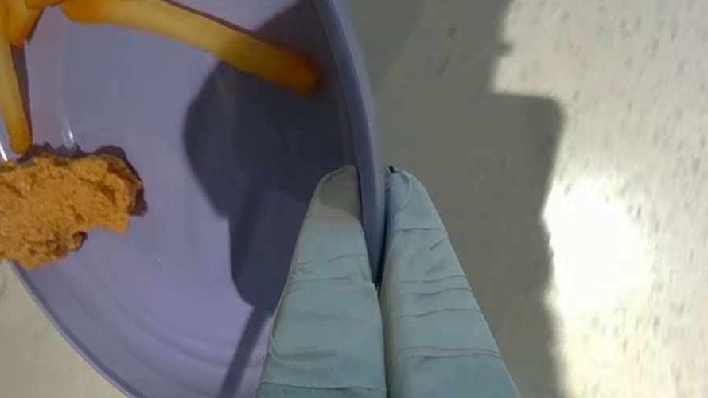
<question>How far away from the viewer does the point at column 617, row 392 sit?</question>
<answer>0.243 m</answer>
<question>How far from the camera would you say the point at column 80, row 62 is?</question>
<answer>0.188 m</answer>
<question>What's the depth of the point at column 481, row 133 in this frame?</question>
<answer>0.245 m</answer>
